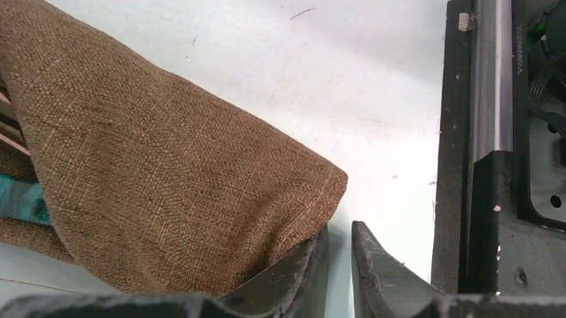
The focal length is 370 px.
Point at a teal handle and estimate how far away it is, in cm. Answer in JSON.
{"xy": [4, 196], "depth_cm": 11.0}
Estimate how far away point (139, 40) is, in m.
0.161
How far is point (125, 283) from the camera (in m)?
0.117
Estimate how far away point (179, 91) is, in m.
0.133
